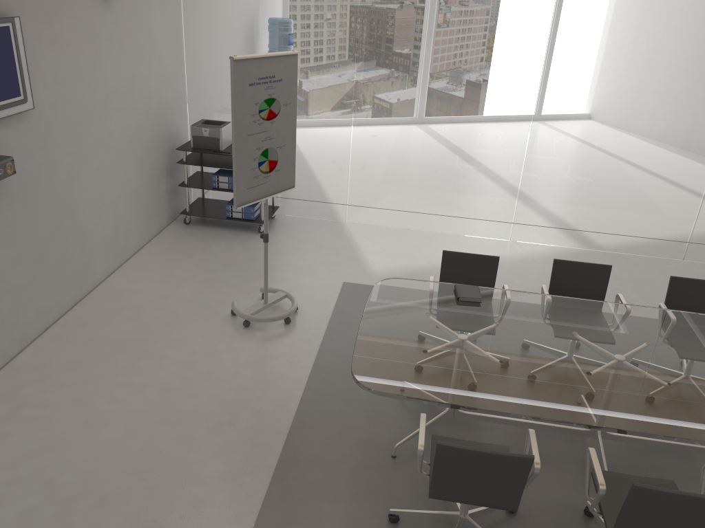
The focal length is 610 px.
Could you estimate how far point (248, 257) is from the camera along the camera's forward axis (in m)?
6.11

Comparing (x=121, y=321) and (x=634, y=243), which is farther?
(x=634, y=243)

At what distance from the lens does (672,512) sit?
2.56 meters

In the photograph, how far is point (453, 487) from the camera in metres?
2.80

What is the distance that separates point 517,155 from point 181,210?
3.81m

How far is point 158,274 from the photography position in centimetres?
565

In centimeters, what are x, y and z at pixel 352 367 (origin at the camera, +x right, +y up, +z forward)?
(0, -56, 327)

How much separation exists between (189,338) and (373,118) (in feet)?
10.5

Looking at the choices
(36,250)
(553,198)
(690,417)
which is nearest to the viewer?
(690,417)

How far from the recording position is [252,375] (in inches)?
171

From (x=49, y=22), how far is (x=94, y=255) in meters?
1.91

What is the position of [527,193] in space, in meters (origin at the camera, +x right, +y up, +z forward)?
(1.91, 0.77, 6.66)

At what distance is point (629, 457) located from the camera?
3.82 metres

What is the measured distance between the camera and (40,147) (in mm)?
4391

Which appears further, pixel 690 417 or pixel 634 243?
pixel 634 243

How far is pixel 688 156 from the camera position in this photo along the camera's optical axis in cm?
625

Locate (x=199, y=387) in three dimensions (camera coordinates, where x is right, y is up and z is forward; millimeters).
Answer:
(-1052, -849, 4193)

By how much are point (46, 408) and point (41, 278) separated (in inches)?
44.3

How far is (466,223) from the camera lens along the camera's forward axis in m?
6.91

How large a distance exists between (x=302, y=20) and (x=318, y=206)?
6.60 ft

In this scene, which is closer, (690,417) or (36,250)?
(690,417)

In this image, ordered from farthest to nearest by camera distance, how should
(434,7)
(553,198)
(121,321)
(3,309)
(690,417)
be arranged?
(553,198)
(434,7)
(121,321)
(3,309)
(690,417)

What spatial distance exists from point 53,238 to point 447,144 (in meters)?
3.97
